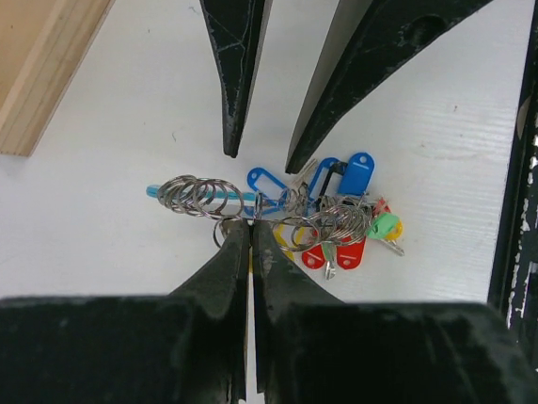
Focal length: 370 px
**How far must the jaws travel forward to reach the level of the green-headed key @ (383, 225)?
Options: 8 cm | 11 cm**
8 cm

**How far does the green-headed key @ (383, 225) sit to either side of the jaws?
Options: right: 10 cm | left: 10 cm**
right: 10 cm

